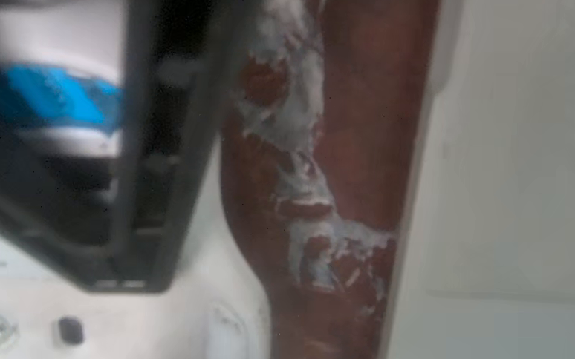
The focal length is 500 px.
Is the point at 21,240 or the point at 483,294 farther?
the point at 483,294

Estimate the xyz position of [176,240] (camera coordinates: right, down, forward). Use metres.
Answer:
(-0.015, 0.007, 0.064)

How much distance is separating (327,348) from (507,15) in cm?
8.1

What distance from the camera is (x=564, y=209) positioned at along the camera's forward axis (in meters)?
0.11

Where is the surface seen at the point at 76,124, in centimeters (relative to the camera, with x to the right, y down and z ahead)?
(-3.0, -0.7, 6.5)

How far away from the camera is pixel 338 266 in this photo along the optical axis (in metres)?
0.12

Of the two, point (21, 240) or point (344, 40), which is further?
point (344, 40)

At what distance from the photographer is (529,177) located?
0.11m

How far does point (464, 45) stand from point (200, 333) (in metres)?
0.07

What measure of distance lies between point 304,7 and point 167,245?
0.177 ft

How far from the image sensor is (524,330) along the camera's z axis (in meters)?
0.12

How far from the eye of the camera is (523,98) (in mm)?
101

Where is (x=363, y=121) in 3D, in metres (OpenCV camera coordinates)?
(0.014, -0.012, 0.109)

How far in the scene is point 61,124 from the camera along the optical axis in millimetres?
65

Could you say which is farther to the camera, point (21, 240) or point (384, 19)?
point (384, 19)

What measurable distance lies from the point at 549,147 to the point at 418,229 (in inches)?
1.06

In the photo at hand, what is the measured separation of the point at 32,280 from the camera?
0.08 metres

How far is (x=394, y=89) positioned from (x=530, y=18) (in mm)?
24

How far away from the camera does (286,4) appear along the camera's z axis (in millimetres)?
97

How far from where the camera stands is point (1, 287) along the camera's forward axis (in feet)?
0.26
